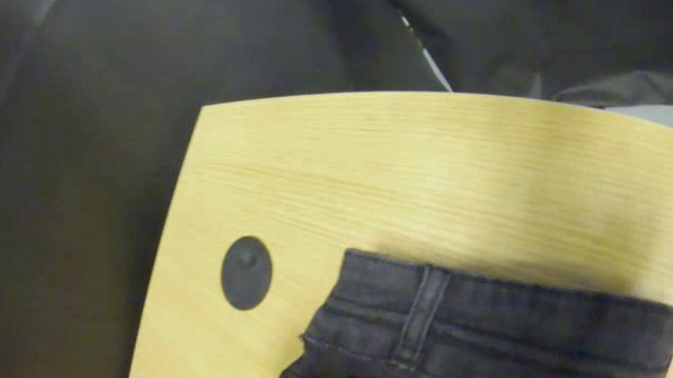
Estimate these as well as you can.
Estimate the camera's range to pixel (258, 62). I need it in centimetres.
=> around 38.8 centimetres
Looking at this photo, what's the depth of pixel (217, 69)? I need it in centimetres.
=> around 36.0 centimetres
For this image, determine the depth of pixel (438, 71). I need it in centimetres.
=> around 74.5 centimetres
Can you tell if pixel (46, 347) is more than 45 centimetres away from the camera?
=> nope
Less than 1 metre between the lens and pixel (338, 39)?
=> yep
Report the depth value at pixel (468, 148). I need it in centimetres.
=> around 17.3 centimetres
